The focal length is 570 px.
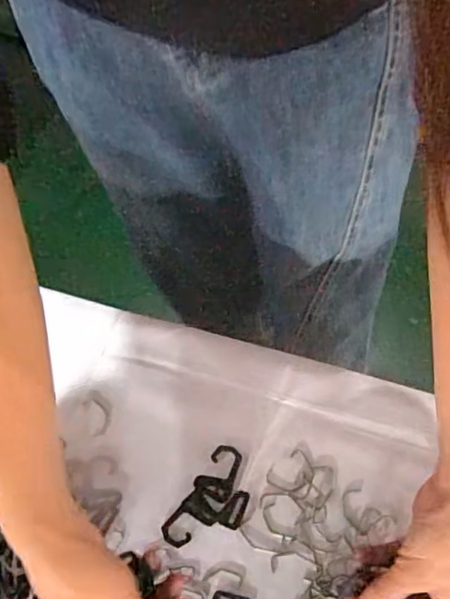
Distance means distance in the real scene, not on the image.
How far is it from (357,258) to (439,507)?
11.37 inches

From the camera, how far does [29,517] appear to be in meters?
0.305

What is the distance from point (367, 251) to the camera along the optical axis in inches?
20.96

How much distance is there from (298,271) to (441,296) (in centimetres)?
26.9

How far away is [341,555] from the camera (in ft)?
1.274

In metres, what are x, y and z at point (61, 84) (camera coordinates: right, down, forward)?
(-0.117, -0.152, 0.501)

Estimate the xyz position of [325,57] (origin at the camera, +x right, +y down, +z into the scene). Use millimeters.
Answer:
(69, -151, 407)

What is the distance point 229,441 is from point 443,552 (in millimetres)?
207

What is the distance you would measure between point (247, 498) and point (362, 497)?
0.089m

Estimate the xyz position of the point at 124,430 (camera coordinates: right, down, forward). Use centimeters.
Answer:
(-8.0, 10.9, 46.8)

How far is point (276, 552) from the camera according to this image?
0.402 m

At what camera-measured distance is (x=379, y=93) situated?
1.456 feet

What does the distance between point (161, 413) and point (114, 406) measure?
3.9cm

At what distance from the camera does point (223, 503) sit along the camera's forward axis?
16.74 inches

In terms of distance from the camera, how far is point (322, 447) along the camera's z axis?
1.415ft

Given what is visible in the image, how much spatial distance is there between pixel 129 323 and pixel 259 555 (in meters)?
0.221

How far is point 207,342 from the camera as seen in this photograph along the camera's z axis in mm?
491

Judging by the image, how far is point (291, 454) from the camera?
43.5cm
